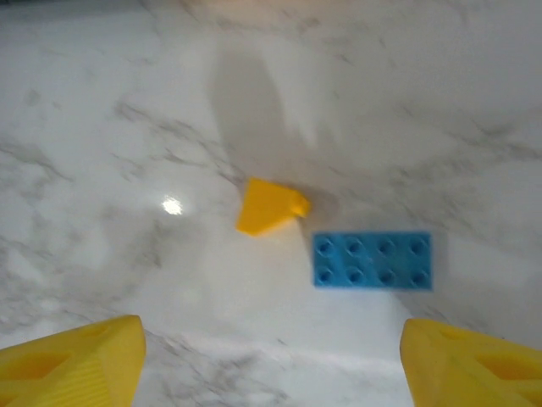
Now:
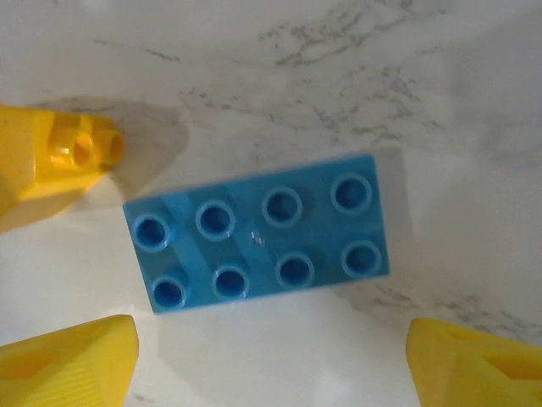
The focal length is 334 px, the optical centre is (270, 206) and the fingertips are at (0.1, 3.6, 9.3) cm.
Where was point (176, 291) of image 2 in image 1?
[329, 276]
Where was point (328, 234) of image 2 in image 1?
[404, 264]
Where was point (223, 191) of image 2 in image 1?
[358, 236]
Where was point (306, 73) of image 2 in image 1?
[403, 190]
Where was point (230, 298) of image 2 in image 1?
[354, 285]
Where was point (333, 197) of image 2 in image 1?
[409, 248]
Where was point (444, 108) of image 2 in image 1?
[472, 217]
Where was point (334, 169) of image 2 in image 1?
[412, 236]
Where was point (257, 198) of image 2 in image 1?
[374, 242]
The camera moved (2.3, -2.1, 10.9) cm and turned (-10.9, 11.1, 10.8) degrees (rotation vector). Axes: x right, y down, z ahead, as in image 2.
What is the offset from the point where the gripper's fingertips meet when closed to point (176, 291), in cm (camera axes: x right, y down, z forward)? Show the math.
Same point in image 1: (329, 276)
Lens distortion: small
Corrected for the turn = (329, 276) rotated by (10.9, -11.1, -10.8) degrees = (269, 205)
Shift in x = 269 - 176 = 93 px
Pixels from centre = 269 - 270 = -1 px
Depth = (focal length × move right - pixels from centre × move ahead) / shift = (334 × 2.3 - (-1) × 10.9) / 93 = (768.2 - (-10.9)) / 93 = 779.1 / 93 = 8.4 cm
Right of the camera = (x - centre x) × depth / focal length = (176 - 270) × 8.4 / 334 = -2.4 cm
Down from the camera = (y - centre y) × depth / focal length = (291 - 206) × 8.4 / 334 = 2.1 cm
Offset = (right, down, depth) - fingertips = (-2.4, 2.1, 8.4) - (0.1, 3.6, 9.3) = (-2.5, -1.5, -0.9) cm
Would the fingertips close on that exact spot? maybe
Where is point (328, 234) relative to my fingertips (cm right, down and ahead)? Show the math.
Same point in image 1: (404, 264)
Lens distortion: small
Corrected for the turn = (404, 264) rotated by (10.9, -11.1, -10.8) degrees = (335, 180)
Shift in y = 180 - 234 = -54 px
Pixels from centre = 180 - 206 = -26 px
Depth = (focal length × move down - pixels from centre × move ahead) / shift = (334 × (-2.1) - (-26) × 10.9) / (-54) = (-701.4 - (-283.4)) / (-54) = -418 / (-54) = 7.7 cm
Right of the camera = (x - centre x) × depth / focal length = (328 - 270) × 7.7 / 334 = 1.3 cm
Down from the camera = (y - centre y) × depth / focal length = (234 - 206) × 7.7 / 334 = 0.6 cm
Offset = (right, down, depth) - fingertips = (1.3, 0.6, 7.7) - (0.1, 3.6, 9.3) = (1.2, -3.0, -1.6) cm
Would the fingertips close on that exact spot? no
